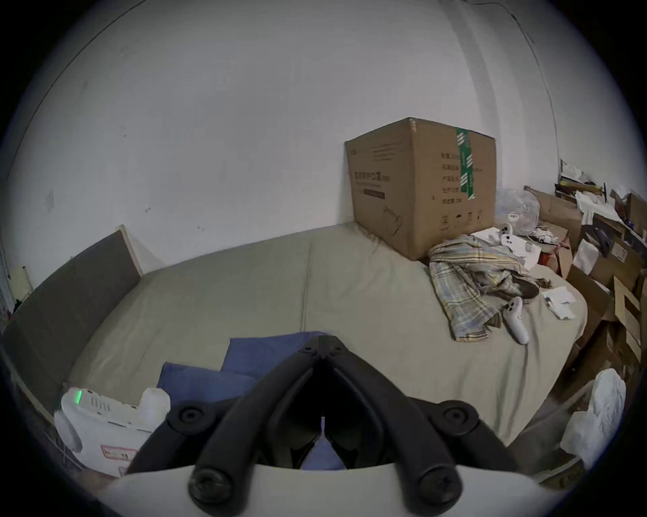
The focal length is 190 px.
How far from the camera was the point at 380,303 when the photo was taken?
47.9cm

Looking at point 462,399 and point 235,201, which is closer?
point 462,399

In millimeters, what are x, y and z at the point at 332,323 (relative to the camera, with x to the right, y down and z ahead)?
(22, 155, 440)

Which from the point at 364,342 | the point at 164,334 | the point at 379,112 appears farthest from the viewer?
the point at 379,112

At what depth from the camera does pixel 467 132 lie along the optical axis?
490 millimetres

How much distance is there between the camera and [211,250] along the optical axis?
1.041 meters

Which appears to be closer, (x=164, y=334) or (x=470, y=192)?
(x=164, y=334)

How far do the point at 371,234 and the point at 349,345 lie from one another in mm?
662

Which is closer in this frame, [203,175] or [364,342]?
[364,342]

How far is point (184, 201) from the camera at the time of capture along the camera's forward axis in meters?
0.882

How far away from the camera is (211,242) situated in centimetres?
102.1

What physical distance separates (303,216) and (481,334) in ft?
3.304

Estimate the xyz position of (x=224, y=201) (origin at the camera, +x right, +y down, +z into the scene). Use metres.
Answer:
(-0.552, -0.321, 0.950)

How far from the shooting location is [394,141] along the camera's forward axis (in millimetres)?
563

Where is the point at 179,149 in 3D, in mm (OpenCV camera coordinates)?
(-799, -606, 753)

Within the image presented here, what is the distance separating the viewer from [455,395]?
0.722 feet

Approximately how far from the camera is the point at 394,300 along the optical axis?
48.1 cm

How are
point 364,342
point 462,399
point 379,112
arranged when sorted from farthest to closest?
1. point 379,112
2. point 364,342
3. point 462,399

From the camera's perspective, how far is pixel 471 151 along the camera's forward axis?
20.53 inches

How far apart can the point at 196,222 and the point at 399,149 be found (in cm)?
108.9

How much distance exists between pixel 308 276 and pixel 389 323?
32.5 centimetres

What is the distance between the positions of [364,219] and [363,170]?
270mm

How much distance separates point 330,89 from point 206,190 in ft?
2.964
